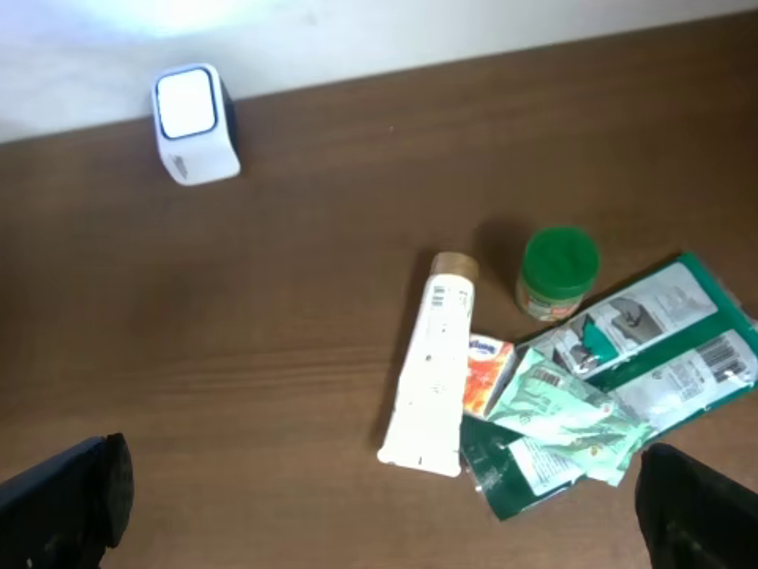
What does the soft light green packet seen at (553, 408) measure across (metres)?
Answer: Roughly 0.066 m.
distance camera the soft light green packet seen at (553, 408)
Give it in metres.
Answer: About 0.449 m.
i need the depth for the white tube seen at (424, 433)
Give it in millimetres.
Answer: Roughly 467 mm from the viewpoint.
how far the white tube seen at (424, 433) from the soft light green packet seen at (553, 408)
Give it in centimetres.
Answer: ~11.7 cm
